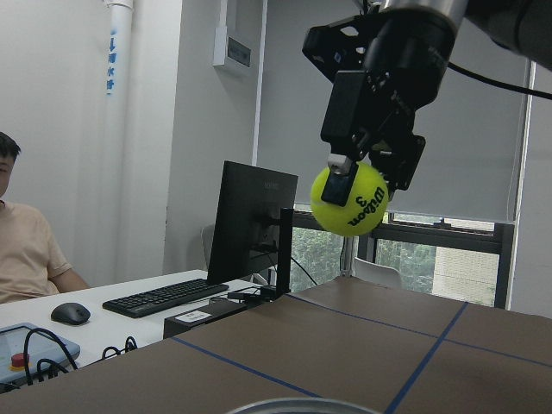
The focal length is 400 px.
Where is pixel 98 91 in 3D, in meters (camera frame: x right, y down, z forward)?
(-1.045, -0.689, 2.359)

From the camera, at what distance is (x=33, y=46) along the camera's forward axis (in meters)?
2.051

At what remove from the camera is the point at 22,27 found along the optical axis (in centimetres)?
200.7

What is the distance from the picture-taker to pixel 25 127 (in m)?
2.052

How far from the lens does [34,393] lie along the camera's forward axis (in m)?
0.515

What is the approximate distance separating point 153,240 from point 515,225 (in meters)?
1.981

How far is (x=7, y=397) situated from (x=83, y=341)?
17.18 inches

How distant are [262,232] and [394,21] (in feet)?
3.013

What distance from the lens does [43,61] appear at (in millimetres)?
2099

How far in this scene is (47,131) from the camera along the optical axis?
2.145 metres

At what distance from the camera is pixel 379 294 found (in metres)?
1.182

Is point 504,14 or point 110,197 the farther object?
point 110,197

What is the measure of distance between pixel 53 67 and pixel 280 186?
1.630 metres

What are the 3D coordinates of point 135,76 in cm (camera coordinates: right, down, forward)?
(-81.6, -77.1, 233.0)

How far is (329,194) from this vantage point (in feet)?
1.051

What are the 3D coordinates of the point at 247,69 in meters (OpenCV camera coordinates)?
(-0.193, -0.932, 2.679)

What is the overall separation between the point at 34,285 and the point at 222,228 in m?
0.855

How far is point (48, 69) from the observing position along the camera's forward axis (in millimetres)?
2126

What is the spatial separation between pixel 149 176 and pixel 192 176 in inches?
9.60

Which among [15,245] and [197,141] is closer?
[15,245]

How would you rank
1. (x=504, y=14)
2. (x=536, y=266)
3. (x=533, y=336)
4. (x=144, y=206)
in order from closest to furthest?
(x=504, y=14)
(x=533, y=336)
(x=536, y=266)
(x=144, y=206)

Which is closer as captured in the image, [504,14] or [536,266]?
[504,14]

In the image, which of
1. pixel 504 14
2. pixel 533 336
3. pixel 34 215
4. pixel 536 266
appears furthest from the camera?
pixel 536 266
